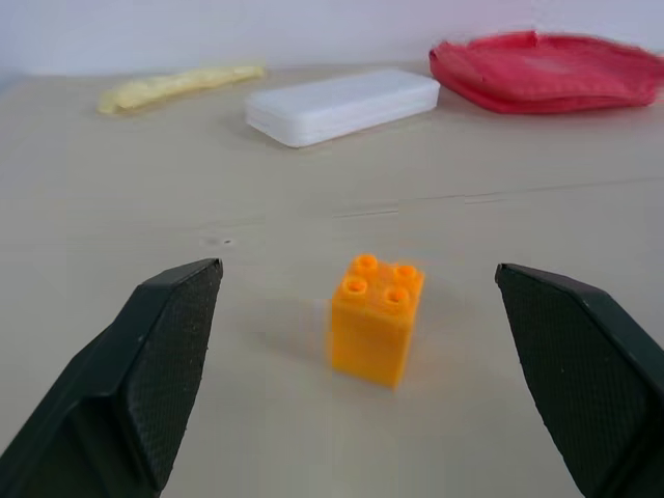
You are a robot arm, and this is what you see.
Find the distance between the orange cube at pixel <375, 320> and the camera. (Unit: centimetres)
15.2

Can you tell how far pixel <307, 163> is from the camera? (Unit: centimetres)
32.6

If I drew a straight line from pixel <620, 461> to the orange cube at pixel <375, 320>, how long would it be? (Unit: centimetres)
9.6

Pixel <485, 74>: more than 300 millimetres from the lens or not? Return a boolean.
true

